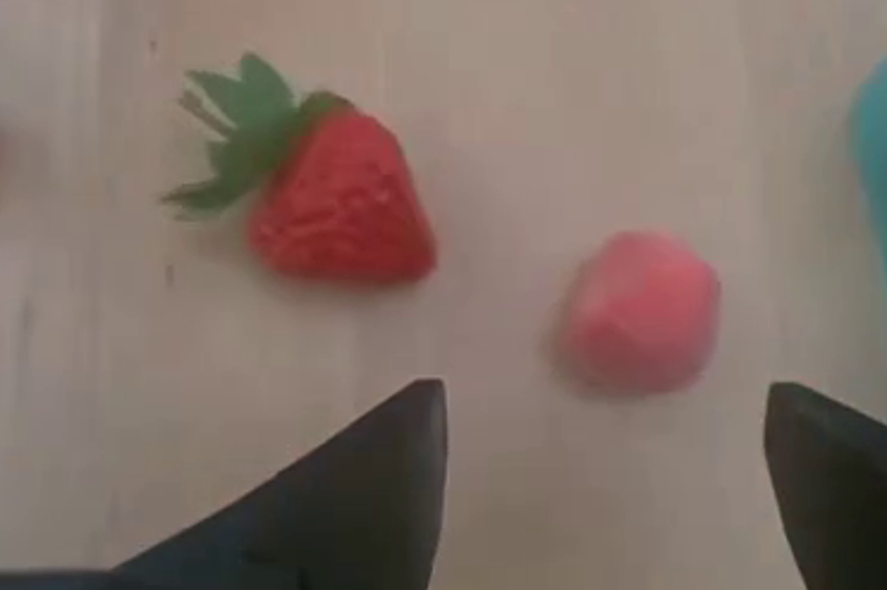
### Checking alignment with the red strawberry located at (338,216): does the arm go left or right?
Left

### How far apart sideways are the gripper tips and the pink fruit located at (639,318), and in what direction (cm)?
Right 1.0 centimetres

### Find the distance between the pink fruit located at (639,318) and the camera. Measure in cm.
Roughly 14.5 centimetres

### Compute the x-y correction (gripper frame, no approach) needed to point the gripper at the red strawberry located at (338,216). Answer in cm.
Left 4.2 centimetres and up 2.4 centimetres

